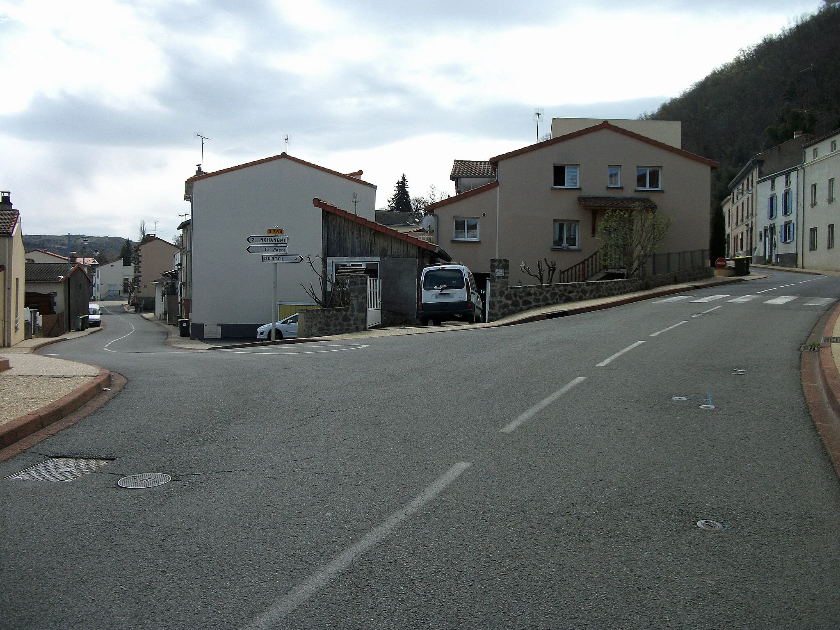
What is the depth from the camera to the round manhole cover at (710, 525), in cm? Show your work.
Edge pixels: (696, 524), (723, 525)
True size parallel to the image plane ≈ 16.9 cm
Size in the image = √((723 - 696)² + (525 - 524)²) = 27 px
Focal length ≈ 700 px
Distance from the camera = focal length × true size / size in the image = 700 × 16.9 / 27 = 438.1 cm
